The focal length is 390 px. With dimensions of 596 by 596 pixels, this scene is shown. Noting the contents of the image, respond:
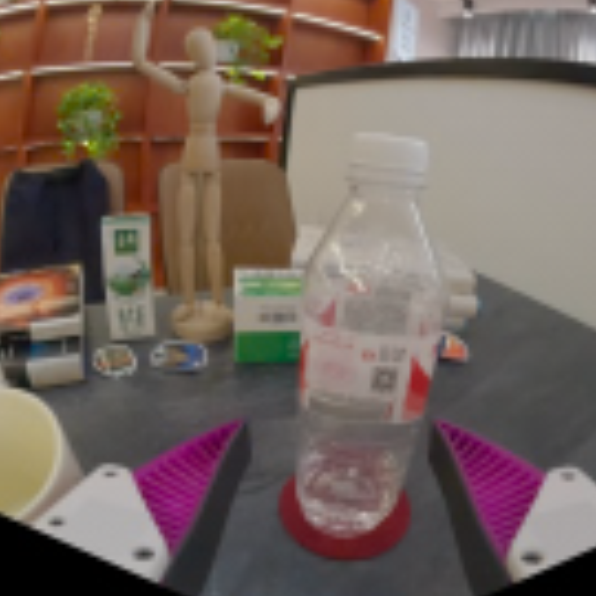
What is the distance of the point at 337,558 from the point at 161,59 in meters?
2.401

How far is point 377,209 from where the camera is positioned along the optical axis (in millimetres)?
142

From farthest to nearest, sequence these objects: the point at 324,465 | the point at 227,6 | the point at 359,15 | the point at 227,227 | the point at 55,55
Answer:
1. the point at 359,15
2. the point at 227,6
3. the point at 55,55
4. the point at 227,227
5. the point at 324,465

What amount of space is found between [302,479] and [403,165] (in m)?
0.170

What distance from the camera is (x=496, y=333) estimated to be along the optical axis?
47.4cm

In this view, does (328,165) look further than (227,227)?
Yes

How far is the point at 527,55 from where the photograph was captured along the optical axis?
1.926 meters

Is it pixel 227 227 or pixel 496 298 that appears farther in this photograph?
pixel 227 227

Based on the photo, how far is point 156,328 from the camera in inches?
16.97

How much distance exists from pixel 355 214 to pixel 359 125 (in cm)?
91.8

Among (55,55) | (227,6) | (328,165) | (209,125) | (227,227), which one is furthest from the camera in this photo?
(227,6)

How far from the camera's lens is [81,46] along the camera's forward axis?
1612mm

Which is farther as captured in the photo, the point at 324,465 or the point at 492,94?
the point at 492,94

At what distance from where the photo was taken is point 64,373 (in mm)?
308

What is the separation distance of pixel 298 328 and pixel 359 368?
0.225m

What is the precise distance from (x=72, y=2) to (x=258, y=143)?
1.601 m

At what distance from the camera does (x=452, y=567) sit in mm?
181

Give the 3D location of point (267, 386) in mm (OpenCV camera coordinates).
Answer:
(-30, 82, 355)

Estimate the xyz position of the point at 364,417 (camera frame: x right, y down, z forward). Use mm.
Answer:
(28, 52, 162)

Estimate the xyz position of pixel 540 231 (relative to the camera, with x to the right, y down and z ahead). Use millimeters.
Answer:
(414, -109, 562)

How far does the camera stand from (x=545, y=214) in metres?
0.547

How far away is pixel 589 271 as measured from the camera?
488 mm

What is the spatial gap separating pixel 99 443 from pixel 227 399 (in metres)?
0.123
